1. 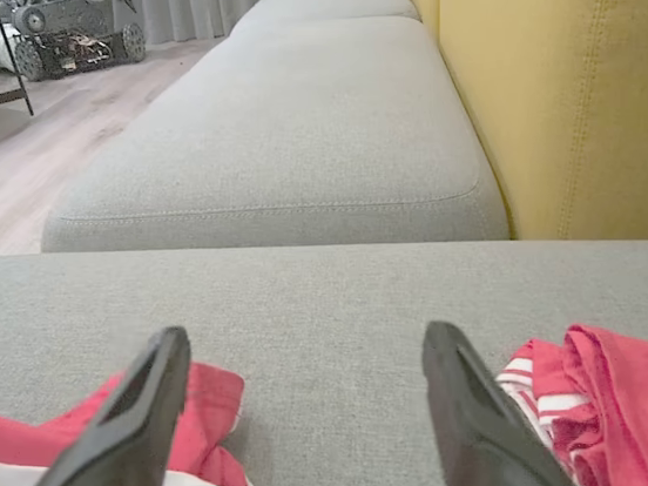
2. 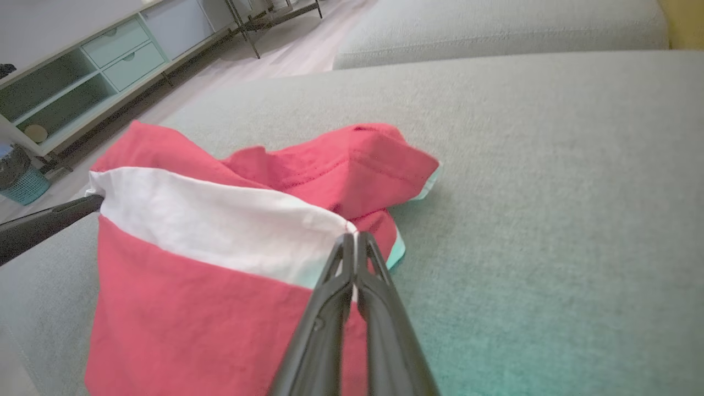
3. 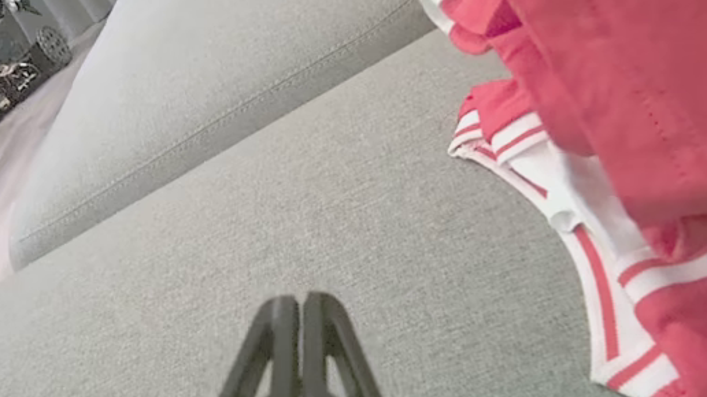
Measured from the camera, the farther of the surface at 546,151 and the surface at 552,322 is the surface at 546,151.
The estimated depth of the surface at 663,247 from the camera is 17.8 cm.
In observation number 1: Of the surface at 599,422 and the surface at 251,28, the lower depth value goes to the surface at 599,422.
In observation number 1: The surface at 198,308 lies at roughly 39.3 cm from the camera.
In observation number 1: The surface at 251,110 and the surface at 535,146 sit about 40.5 cm from each other.
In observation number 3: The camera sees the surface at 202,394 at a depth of 26.7 cm.
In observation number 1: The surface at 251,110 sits 84.1 cm from the camera.
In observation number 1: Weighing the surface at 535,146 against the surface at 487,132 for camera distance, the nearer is the surface at 535,146.
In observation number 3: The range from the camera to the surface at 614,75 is 16.0 cm.
